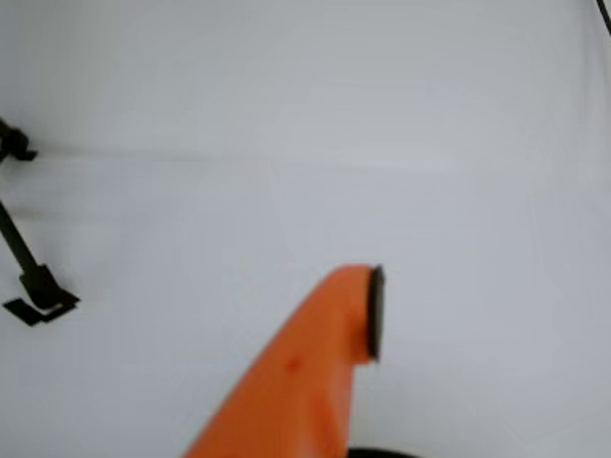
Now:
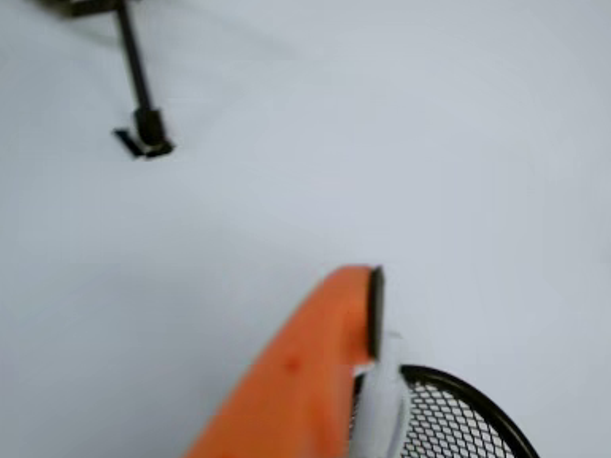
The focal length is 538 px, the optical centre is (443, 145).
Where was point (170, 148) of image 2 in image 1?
[73, 303]
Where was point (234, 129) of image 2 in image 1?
[148, 254]
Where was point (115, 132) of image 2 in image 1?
[5, 304]
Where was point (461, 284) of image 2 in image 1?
[448, 325]
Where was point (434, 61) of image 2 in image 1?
[353, 112]
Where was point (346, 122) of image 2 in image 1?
[280, 205]
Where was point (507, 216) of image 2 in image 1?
[483, 236]
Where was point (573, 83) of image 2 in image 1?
[501, 81]
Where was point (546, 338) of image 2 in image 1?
[563, 347]
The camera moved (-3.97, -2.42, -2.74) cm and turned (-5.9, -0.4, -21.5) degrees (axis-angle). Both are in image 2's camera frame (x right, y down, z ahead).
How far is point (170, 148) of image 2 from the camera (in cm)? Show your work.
Match in image 1: (73, 303)
Lens distortion: small
With the camera's turn undone = (73, 303) rotated by (5.9, 0.4, 21.5) degrees = (61, 103)
Parallax in x = 61 - 170 = -109 px
Pixels from centre = 61 - 443 = -382 px
Depth = (focal length * move right - pixels from centre * move ahead) / parallax = (538 * (-3.97) - (-382) * (-2.74)) / (-109) = (-2135.86 - 1046.68) / (-109) = -3182.54 / (-109) = 29.2 cm
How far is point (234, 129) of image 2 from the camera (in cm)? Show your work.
Match in image 1: (148, 254)
Lens distortion: small
With the camera's turn undone = (148, 254) rotated by (5.9, 0.4, 21.5) degrees = (145, 85)
Parallax in x = 145 - 234 = -89 px
Pixels from centre = 145 - 443 = -298 px
Depth = (focal length * move right - pixels from centre * move ahead) / parallax = (538 * (-3.97) - (-298) * (-2.74)) / (-89) = (-2135.86 - 816.52) / (-89) = -2952.38 / (-89) = 33.2 cm
